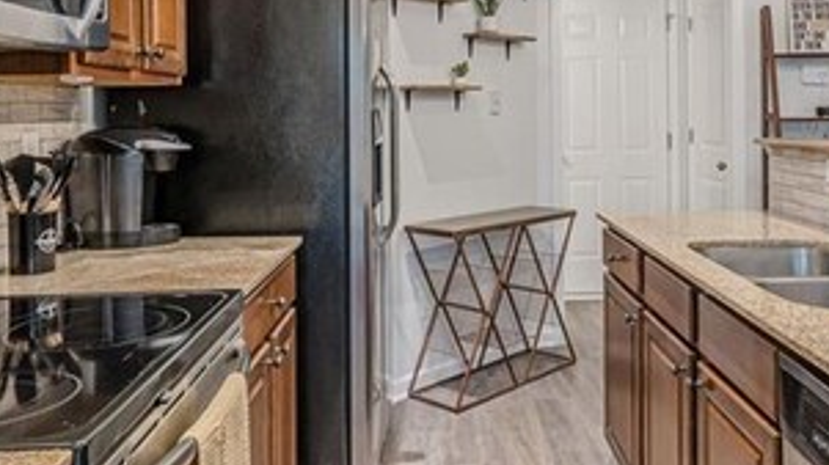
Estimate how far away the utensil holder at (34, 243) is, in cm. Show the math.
Edges: (33, 212), (33, 274)
Actual size ≈ 14.6 cm
Apparent size = 274 - 212 = 62 px
Focal length ≈ 840 px
Distance = focal length · actual size / apparent size = 840 · 14.6 / 62 = 197.8 cm
